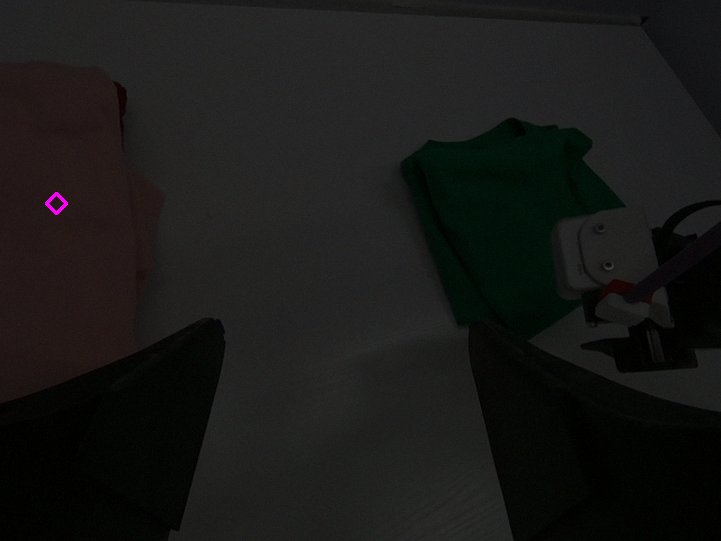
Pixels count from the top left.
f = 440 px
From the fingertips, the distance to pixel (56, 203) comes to 22 centimeters.
